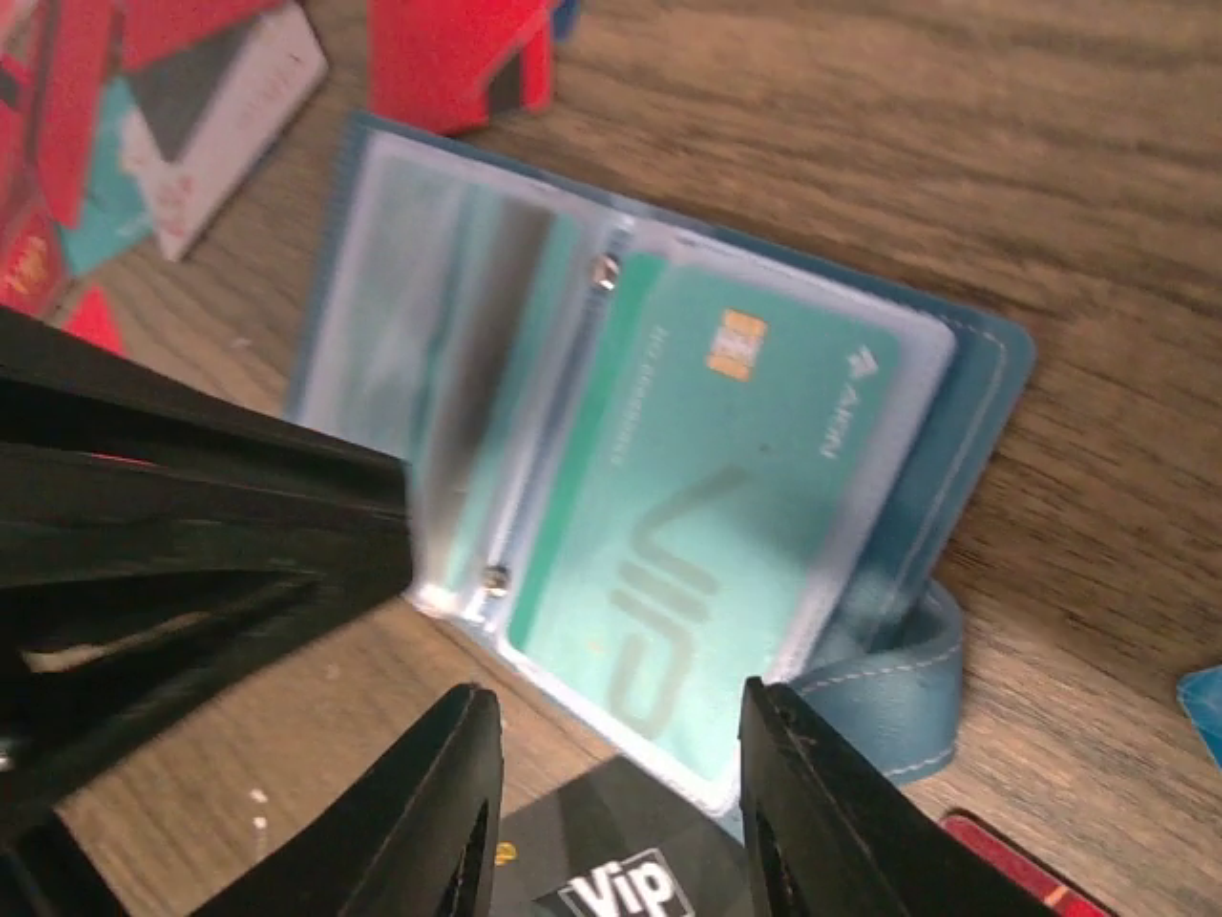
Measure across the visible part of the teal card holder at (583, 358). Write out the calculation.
Real size ≈ 10.0 cm
Edges: (565, 708), (719, 227)
Size in the image = √((719 − 565)² + (708 − 227)²) = 505 px
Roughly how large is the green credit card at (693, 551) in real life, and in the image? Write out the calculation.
Real size ≈ 8.6 cm
Edges: (637, 733), (773, 293)
Size in the image = √((773 − 637)² + (733 − 293)²) = 461 px
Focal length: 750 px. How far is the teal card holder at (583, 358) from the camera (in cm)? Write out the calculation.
Depth = focal length × real size ÷ size in the image = 750 × 10.0 ÷ 505 = 14.9 cm
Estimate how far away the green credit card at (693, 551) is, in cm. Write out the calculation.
Depth = focal length × real size ÷ size in the image = 750 × 8.6 ÷ 461 = 14.0 cm
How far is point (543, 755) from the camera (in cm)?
16.9
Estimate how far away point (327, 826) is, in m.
0.060
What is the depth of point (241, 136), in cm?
21.1
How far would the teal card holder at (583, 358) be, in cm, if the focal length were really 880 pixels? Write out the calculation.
Depth = focal length × real size ÷ size in the image = 880 × 10.0 ÷ 505 = 17.4 cm
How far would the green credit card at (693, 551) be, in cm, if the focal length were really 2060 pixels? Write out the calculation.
Depth = focal length × real size ÷ size in the image = 2060 × 8.6 ÷ 461 = 38.4 cm
